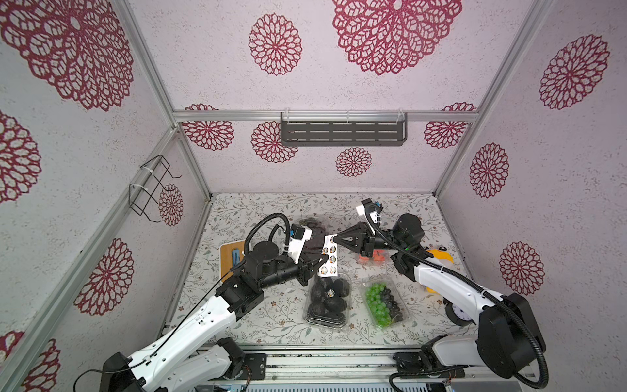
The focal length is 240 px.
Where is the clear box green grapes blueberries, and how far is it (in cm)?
(386, 306), 83.2 cm
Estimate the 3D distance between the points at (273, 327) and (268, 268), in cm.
40.1
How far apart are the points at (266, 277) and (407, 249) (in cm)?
36.0
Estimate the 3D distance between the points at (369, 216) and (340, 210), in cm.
63.9
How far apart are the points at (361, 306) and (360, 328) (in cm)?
7.4
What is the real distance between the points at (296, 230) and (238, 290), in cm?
18.5
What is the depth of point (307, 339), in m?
0.811
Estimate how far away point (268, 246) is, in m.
0.542
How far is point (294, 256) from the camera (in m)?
0.625
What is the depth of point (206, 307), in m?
0.494
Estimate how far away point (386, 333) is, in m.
0.822
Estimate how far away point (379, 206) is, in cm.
64.5
